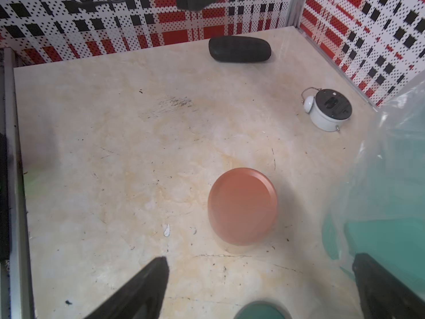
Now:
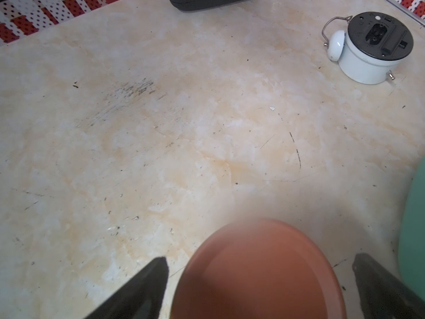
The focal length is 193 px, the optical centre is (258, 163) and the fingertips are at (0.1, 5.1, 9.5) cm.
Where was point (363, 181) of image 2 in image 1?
[311, 184]
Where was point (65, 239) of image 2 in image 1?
[124, 180]
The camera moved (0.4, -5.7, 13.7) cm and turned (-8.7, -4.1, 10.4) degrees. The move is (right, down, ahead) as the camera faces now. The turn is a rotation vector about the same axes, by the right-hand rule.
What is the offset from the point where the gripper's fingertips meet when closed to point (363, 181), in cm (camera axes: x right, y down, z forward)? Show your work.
Same point in image 1: (311, 184)
Lens distortion: small
Without the rotation = (311, 184) rotated by (8.7, 4.1, -10.4) degrees = (326, 144)
Shift in x = 326 - 363 = -37 px
Pixels from centre = 326 - 258 = 68 px
Depth = (focal length * move right - pixels from centre * move ahead) / shift = (193 * 0.4 - 68 * 13.7) / (-37) = (77.2 - 931.6) / (-37) = -854.4 / (-37) = 23.1 cm
Right of the camera: about 12.5 cm
Down from the camera: about 2.0 cm
Offset = (right, down, depth) - fingertips = (12.5, 2.0, 23.1) - (0.1, 5.1, 9.5) = (12.4, -3.1, 13.6) cm
Between the fingers? no
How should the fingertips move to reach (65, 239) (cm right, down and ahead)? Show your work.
Same point in image 1: (124, 180)
Lens distortion: small
Without the rotation = (124, 180) rotated by (8.7, 4.1, -10.4) degrees = (147, 172)
Shift in x = 147 - 65 = 82 px
Pixels from centre = 147 - 258 = -111 px
Depth = (focal length * move right - pixels from centre * move ahead) / shift = (193 * 0.4 - (-111) * 13.7) / 82 = (77.2 - (-1520.7)) / 82 = 1597.9 / 82 = 19.5 cm
Right of the camera: about -19.7 cm
Down from the camera: about 7.3 cm
Offset = (right, down, depth) - fingertips = (-19.7, 7.3, 19.5) - (0.1, 5.1, 9.5) = (-19.8, 2.2, 10.0) cm
Between the fingers? no
